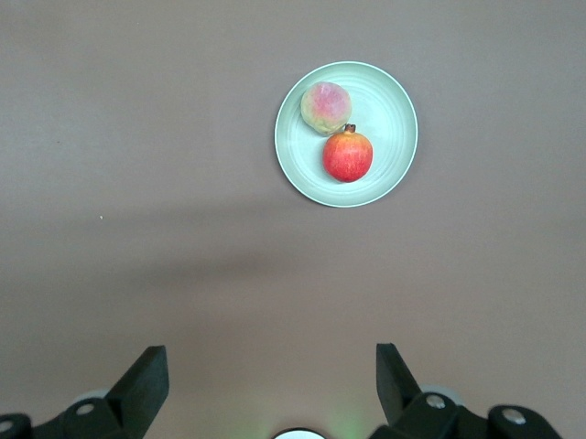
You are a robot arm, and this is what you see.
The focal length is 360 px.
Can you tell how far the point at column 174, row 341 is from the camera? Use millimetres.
656 millimetres
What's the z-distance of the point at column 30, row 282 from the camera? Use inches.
24.9 inches
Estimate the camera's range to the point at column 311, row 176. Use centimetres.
58.6 centimetres
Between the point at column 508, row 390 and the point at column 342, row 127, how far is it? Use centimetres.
59.0 centimetres
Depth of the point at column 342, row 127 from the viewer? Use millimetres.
546 millimetres
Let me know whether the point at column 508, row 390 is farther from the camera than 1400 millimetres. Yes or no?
no
